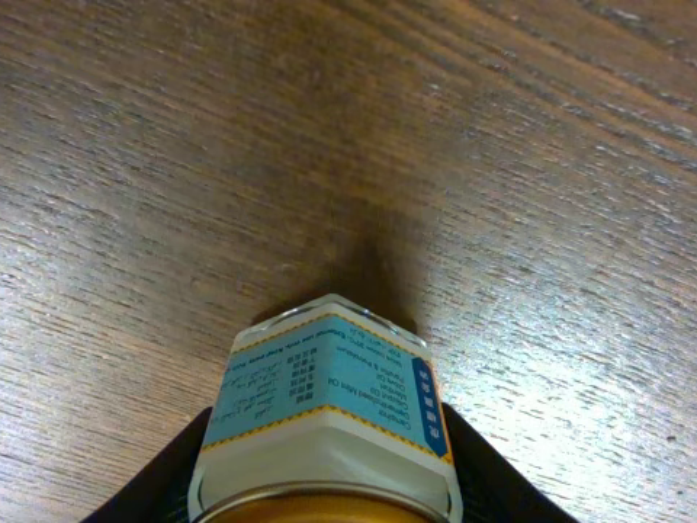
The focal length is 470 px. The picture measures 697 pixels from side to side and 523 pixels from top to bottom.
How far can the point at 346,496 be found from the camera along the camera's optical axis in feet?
0.203

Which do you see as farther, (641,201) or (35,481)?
(35,481)

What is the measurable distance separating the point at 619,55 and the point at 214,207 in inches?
2.77

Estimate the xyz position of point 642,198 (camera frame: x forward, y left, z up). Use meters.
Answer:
(0.084, -0.051, 0.011)

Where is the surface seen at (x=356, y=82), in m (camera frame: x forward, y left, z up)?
(0.075, -0.001, 0.028)

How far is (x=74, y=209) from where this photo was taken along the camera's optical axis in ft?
0.284

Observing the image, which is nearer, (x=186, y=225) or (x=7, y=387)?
(x=186, y=225)

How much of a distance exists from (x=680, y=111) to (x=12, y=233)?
0.397ft

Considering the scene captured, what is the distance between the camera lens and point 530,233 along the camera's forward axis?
8.8 centimetres

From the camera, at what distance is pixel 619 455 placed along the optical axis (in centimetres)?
11.7

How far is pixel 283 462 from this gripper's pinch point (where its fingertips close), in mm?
32

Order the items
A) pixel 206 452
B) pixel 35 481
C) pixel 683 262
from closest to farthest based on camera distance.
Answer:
pixel 206 452 → pixel 683 262 → pixel 35 481

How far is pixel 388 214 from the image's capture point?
86mm

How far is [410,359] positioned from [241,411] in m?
0.031

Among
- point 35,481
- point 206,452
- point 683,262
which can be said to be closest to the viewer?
point 206,452

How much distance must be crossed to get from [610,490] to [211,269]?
4.56 inches

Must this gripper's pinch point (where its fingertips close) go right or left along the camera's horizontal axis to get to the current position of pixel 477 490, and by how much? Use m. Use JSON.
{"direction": "right", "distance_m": 0.022}

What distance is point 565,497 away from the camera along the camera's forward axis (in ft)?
0.412

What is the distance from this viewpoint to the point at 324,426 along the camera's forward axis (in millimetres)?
65

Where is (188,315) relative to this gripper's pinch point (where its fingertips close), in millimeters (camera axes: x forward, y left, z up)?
(3, 30, 22)

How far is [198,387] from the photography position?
10.8cm

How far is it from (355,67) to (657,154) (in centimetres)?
5.3

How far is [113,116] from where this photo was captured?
7.8 centimetres

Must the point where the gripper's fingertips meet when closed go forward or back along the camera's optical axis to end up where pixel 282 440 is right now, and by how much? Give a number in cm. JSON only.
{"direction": "back", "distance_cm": 2.9}

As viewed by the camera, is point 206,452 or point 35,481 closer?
point 206,452

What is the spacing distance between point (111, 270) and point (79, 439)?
0.056 metres

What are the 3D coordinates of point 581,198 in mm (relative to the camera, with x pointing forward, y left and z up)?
(84, -41, 11)
